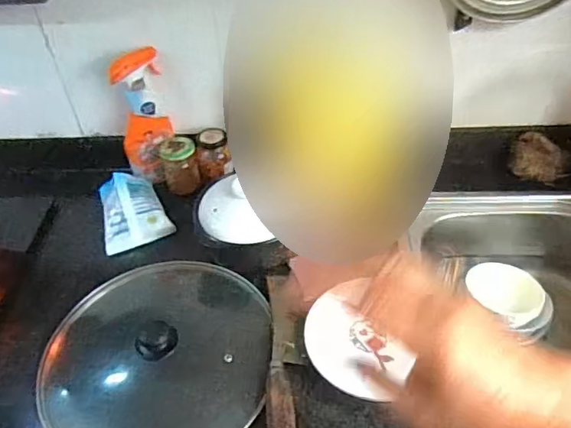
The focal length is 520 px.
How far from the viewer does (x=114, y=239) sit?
903 mm

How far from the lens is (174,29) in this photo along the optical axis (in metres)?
0.879

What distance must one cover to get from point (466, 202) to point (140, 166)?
0.613 meters

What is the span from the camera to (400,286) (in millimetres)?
283

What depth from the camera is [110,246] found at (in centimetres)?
89.6

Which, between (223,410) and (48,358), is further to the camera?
(48,358)

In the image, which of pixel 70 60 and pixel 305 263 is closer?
pixel 305 263

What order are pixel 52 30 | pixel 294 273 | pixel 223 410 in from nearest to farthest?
pixel 223 410 < pixel 294 273 < pixel 52 30

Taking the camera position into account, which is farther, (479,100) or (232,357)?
(479,100)

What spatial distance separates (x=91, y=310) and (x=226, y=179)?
0.970 ft

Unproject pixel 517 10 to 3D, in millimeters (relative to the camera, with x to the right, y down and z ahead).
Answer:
(365, -322, 814)

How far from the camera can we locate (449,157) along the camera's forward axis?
1.016 meters

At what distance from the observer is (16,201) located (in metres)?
0.935

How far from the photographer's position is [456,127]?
993mm

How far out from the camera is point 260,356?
723 mm

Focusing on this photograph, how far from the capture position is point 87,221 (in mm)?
1025

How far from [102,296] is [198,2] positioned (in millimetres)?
502

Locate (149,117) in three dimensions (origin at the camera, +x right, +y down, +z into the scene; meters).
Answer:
(-0.246, -0.175, 0.934)

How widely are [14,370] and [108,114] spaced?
47.8cm

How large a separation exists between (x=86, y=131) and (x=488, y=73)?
30.63 inches

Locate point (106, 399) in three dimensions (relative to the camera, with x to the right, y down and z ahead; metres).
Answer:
(-0.251, 0.261, 0.726)

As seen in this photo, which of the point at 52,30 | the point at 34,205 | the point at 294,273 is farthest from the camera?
the point at 34,205

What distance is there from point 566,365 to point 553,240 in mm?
726
